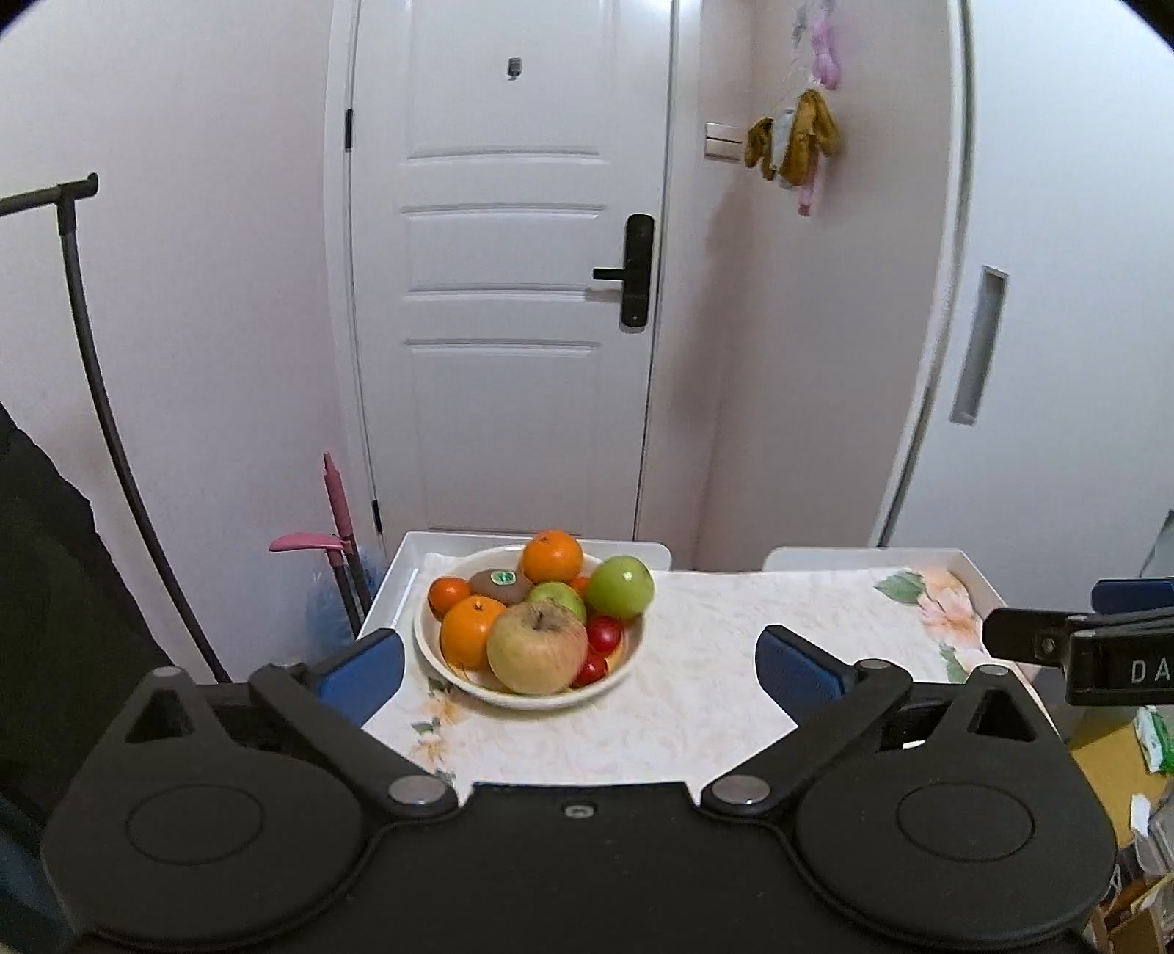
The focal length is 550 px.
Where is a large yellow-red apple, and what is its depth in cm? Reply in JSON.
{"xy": [538, 648], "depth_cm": 36.1}
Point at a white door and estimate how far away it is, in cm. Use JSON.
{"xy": [514, 294], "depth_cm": 122.4}
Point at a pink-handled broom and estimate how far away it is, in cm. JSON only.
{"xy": [343, 528], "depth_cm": 64.3}
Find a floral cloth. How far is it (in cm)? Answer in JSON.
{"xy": [734, 661], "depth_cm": 45.4}
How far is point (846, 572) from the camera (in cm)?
55.8
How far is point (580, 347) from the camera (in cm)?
128.9
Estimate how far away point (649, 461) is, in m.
1.44
